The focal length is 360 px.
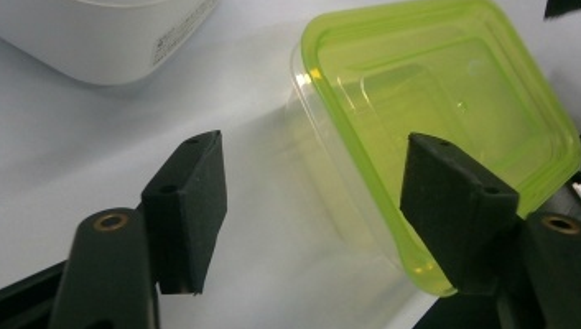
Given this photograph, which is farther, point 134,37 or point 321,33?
point 321,33

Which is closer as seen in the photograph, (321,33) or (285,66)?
(321,33)

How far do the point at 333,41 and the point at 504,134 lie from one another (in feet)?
0.418

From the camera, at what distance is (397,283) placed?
17.4 centimetres

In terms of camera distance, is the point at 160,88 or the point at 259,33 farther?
the point at 259,33

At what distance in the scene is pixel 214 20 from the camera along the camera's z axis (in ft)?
0.583

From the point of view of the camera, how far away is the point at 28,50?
0.416ft

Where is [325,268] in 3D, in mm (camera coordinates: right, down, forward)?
(16, 47, 160)

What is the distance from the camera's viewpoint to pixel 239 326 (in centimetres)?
13.6

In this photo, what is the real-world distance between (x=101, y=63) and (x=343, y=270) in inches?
5.09

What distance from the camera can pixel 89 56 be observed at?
12.1 cm

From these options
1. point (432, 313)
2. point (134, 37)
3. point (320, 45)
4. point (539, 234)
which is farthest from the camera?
point (432, 313)

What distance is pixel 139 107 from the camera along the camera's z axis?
0.482 ft

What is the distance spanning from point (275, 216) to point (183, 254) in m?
0.085

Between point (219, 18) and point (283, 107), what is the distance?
0.180 feet

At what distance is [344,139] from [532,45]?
30.3 cm

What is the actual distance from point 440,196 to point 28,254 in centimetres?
12.8

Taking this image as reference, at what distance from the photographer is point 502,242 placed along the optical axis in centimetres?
7.9

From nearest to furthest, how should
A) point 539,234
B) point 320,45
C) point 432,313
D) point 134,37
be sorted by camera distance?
1. point 539,234
2. point 134,37
3. point 320,45
4. point 432,313

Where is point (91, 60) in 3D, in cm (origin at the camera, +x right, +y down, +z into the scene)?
(-6.8, -3.6, 12.3)

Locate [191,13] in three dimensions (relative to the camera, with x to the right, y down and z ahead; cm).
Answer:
(-3.7, -5.6, 13.4)

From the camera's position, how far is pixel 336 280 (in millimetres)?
160

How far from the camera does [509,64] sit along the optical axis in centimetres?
20.2
